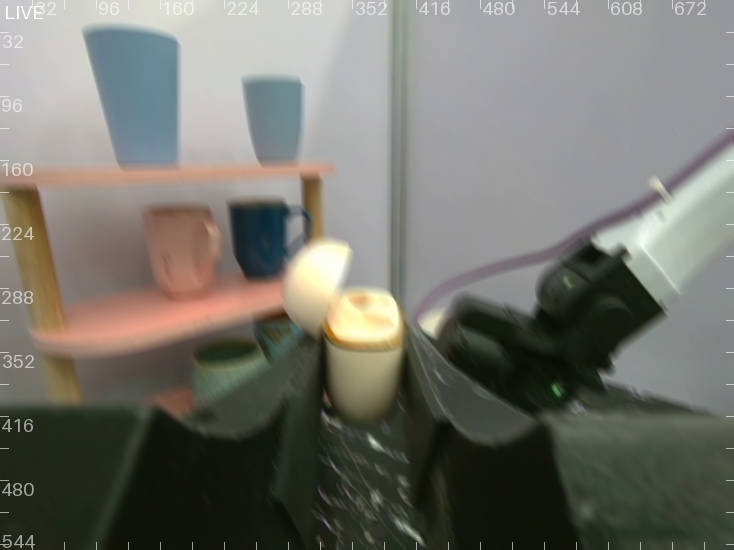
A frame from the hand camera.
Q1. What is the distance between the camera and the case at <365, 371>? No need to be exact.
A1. 12 centimetres.

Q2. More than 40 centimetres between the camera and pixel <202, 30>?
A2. Yes.

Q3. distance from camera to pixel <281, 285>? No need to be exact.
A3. 63 centimetres.

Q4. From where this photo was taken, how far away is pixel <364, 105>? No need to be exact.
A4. 95 centimetres.

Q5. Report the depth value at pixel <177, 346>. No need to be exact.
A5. 73 centimetres.

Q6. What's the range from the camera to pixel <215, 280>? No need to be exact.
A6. 66 centimetres.

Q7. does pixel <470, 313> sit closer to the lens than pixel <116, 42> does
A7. Yes.

